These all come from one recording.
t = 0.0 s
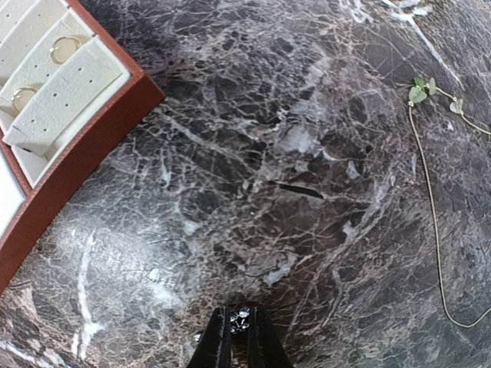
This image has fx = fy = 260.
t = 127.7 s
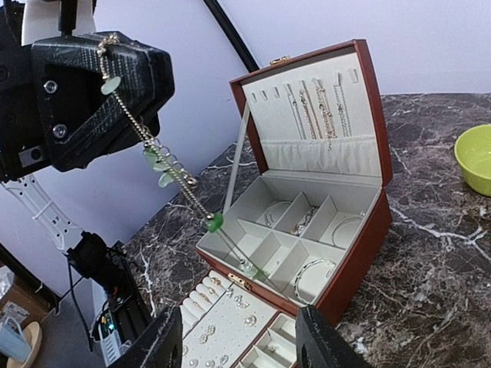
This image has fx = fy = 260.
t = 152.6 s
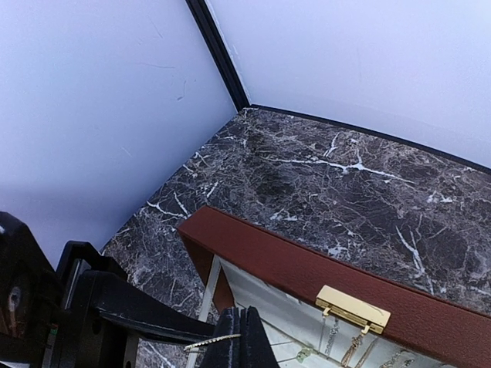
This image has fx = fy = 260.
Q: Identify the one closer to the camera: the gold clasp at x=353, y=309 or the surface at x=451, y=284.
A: the gold clasp at x=353, y=309
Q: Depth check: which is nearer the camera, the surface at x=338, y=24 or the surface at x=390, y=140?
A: the surface at x=338, y=24
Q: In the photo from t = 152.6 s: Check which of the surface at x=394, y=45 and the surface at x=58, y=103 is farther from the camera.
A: the surface at x=58, y=103
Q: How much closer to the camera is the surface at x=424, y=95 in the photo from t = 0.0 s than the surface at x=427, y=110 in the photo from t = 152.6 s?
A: 276 mm
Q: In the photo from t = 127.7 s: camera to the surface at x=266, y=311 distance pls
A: 285 mm
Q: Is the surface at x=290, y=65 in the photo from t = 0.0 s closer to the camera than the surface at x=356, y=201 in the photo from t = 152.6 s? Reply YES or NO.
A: YES
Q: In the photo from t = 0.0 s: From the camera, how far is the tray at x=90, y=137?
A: 76 mm
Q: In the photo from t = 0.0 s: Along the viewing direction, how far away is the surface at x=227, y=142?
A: 96 mm
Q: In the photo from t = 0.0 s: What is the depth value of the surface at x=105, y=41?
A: 72 mm
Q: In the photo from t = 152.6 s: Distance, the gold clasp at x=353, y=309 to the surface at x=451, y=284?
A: 277 mm
